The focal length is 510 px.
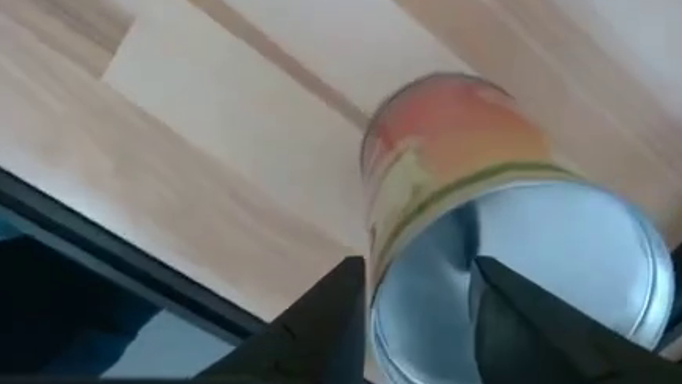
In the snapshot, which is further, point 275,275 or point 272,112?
point 275,275

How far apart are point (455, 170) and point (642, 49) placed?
113 millimetres

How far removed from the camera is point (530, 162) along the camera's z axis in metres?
0.113

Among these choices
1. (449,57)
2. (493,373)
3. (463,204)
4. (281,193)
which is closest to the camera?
(493,373)

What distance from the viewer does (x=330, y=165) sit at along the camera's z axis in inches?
7.76

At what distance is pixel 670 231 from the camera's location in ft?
0.679

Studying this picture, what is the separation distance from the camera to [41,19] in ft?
0.578

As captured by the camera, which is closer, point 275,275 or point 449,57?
point 449,57

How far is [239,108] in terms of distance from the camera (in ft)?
0.618

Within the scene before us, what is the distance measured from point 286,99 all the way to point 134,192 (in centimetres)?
7.1

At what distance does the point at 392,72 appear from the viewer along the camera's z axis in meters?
0.182

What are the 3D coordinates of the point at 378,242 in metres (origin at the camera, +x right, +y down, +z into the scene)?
(0.009, 0.012, 0.121)

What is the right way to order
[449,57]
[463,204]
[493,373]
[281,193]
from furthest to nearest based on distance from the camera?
[281,193], [449,57], [463,204], [493,373]

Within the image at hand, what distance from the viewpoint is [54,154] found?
19.6cm

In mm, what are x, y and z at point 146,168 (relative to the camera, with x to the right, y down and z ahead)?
(-74, -9, 198)

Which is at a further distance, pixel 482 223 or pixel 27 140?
pixel 27 140

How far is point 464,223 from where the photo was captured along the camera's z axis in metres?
0.112

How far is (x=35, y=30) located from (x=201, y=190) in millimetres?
78

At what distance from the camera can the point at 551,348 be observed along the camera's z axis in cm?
6.5

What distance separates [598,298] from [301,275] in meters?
0.129

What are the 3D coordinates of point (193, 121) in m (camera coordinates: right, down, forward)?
(-0.054, -0.026, 0.190)

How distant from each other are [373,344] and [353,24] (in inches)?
4.35

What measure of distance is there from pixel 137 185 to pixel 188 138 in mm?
29
